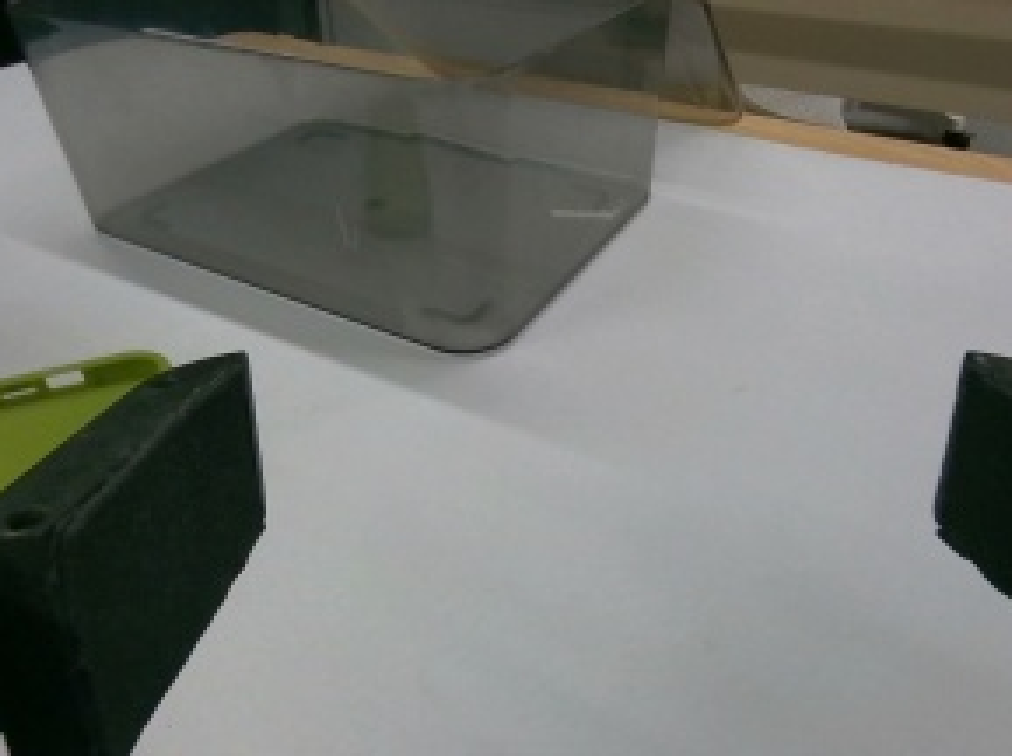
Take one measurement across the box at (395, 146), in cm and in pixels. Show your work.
Physical size ≈ 25.3 cm
Endpoints: (53, 125), (647, 162)
Apparent size = √((647 - 53)² + (162 - 125)²) = 595 px
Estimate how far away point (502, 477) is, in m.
0.221
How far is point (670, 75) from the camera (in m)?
0.410
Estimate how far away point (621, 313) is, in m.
0.289
